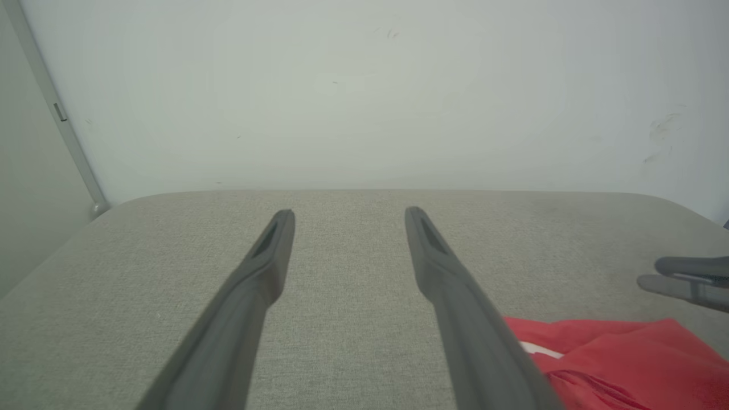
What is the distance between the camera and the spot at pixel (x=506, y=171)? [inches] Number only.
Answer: 27.4
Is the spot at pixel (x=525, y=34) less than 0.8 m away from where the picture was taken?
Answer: Yes
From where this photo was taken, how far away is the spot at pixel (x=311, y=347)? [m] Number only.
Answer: 0.239
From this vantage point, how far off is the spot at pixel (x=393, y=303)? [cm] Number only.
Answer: 28.0
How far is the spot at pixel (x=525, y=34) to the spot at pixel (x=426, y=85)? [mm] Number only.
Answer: 219
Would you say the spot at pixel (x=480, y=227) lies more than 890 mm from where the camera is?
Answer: No
